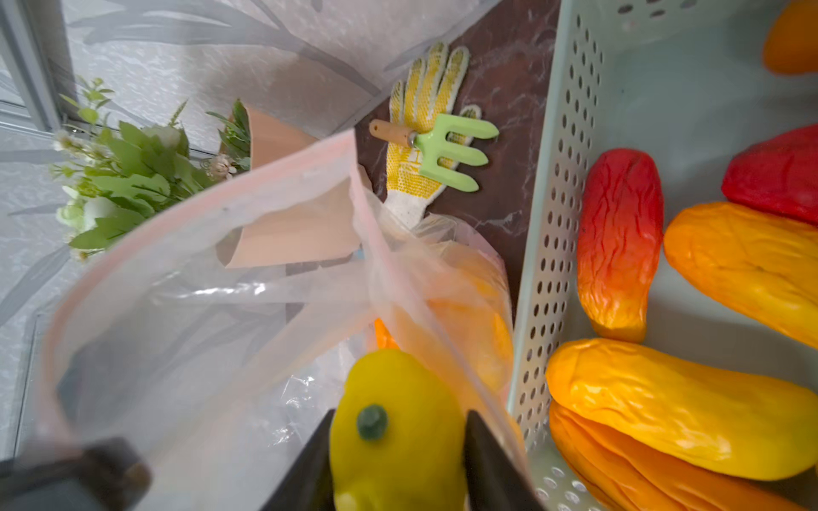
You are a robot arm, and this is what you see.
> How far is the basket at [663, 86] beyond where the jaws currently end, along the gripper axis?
17.0 cm.
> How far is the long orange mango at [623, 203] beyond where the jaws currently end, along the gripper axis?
11.6 cm.
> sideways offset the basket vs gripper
18.4 cm right.
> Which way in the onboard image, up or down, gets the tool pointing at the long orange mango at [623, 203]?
Up.
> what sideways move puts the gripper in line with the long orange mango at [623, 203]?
14.1 cm right.
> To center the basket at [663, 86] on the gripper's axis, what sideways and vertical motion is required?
18.4 cm right and 9.8 cm up.
